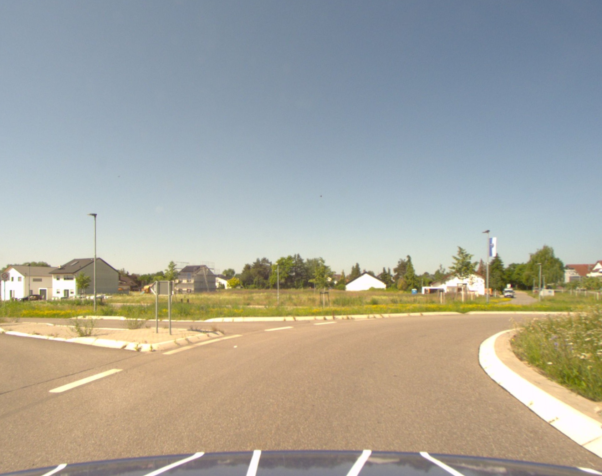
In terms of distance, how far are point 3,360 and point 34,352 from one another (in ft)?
3.70

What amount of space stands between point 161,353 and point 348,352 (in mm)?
4885

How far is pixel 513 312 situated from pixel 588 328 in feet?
50.8

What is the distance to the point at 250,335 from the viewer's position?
11084 mm

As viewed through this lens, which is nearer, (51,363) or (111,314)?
(51,363)

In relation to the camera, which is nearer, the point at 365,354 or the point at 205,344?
the point at 365,354

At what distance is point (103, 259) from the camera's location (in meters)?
64.5

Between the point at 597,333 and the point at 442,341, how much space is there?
347 cm

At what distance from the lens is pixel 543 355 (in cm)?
616

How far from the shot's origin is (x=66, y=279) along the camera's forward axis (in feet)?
197

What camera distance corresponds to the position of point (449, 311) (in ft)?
69.8

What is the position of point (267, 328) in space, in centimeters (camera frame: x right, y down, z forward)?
(-148, 383, 1338)

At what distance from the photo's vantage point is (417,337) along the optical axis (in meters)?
11.5

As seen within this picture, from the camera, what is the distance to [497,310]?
22.2 m

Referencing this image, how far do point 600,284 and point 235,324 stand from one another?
67.9 metres

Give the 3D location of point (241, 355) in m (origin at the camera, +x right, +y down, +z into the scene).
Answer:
(-1.51, 2.94, 7.70)

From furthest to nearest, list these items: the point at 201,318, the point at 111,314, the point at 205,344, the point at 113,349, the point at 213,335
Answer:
the point at 111,314 → the point at 201,318 → the point at 213,335 → the point at 205,344 → the point at 113,349

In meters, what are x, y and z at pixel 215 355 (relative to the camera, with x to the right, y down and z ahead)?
(-2.20, 2.96, 7.70)

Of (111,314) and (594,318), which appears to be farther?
(111,314)

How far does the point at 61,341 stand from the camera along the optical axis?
934cm

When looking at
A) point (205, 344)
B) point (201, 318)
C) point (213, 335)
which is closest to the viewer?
point (205, 344)

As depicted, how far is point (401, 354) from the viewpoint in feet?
26.5

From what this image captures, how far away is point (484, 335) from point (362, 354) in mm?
6337
